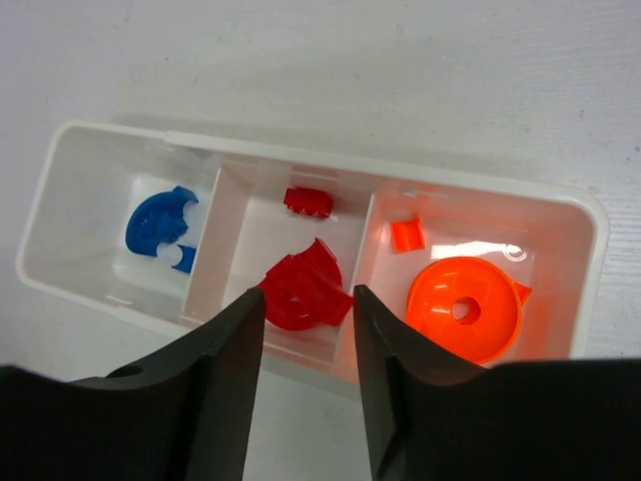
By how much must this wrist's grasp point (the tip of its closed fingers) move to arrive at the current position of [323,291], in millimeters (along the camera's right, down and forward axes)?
(5, 6, 60)

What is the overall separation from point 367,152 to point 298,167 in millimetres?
64

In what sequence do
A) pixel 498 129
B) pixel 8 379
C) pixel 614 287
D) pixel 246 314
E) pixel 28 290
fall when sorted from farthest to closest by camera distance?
pixel 28 290
pixel 498 129
pixel 614 287
pixel 246 314
pixel 8 379

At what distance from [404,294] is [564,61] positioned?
15.1 cm

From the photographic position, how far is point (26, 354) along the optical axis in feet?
0.956

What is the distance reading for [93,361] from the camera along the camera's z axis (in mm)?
273

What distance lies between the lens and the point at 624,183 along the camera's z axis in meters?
0.193

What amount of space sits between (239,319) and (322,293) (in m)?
0.104

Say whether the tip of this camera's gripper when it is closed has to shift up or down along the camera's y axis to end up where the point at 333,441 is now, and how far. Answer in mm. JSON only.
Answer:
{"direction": "down", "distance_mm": 90}

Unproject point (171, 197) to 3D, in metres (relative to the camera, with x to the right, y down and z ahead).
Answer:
(-0.093, -0.028, 0.243)

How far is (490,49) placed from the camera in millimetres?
222

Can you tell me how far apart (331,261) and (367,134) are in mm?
80

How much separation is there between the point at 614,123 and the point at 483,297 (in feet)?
0.380

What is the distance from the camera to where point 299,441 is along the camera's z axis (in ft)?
0.731

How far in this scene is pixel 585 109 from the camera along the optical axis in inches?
8.01

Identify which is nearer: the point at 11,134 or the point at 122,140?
the point at 122,140

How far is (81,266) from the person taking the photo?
25.6cm

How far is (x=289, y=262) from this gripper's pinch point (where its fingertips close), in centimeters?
6.9

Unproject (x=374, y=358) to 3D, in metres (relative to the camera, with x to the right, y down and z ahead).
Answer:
(0.011, 0.025, 0.087)

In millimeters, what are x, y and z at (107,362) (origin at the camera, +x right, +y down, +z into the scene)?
(-147, 81, 269)

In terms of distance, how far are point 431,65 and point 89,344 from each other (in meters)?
0.291

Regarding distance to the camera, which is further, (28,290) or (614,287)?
(28,290)

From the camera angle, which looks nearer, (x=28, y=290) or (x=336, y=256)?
(x=336, y=256)

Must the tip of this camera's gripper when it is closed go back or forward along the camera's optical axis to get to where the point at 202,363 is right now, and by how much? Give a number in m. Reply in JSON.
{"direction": "back", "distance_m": 0.070}

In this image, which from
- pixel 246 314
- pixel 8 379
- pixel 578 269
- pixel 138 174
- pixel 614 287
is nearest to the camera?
pixel 8 379

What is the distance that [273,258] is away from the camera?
0.782 feet

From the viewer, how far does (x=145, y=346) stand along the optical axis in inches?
10.30
